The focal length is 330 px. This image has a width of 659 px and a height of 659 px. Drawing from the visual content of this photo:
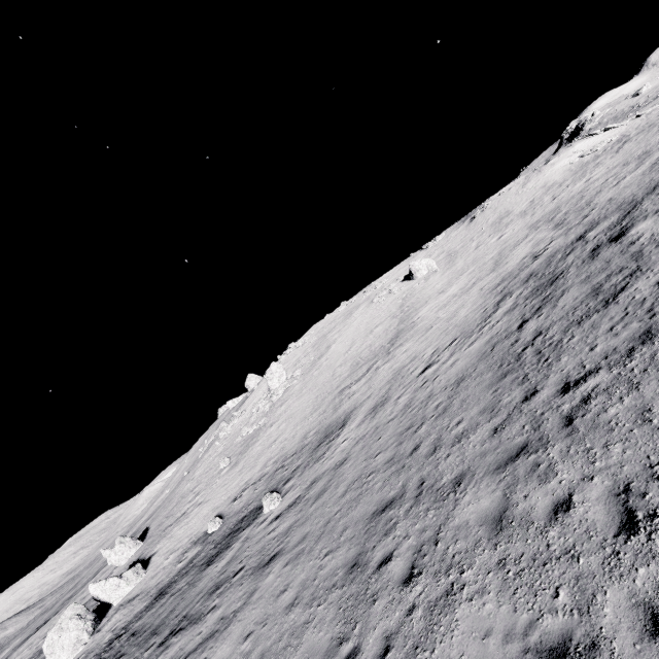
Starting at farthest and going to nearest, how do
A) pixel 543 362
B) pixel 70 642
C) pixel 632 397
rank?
pixel 70 642
pixel 543 362
pixel 632 397

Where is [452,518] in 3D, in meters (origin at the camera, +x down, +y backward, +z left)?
(4.21, -7.34, -2.74)

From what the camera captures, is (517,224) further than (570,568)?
Yes

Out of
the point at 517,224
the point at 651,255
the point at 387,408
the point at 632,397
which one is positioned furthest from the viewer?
the point at 517,224

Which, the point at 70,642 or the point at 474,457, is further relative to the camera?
the point at 70,642

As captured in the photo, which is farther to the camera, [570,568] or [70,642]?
[70,642]

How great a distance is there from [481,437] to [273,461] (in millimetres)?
19025

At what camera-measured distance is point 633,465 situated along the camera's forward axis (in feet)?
17.8

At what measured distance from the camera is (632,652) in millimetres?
3650

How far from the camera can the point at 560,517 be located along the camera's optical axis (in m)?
5.56

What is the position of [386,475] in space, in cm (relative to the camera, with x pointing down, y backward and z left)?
(500, -1130, -196)

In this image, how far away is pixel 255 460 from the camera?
28422 mm

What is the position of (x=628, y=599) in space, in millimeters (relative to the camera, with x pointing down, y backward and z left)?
(3320, -4047, -3674)

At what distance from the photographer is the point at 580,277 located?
13602mm

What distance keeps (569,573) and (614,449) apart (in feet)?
7.98

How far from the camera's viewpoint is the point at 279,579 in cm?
1055

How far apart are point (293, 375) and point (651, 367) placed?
3750cm

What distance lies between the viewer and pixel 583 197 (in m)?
25.0

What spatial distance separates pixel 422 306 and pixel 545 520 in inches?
1075

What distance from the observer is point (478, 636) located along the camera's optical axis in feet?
16.1

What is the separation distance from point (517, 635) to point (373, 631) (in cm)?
293

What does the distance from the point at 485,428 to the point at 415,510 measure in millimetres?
3005

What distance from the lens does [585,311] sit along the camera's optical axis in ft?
35.9
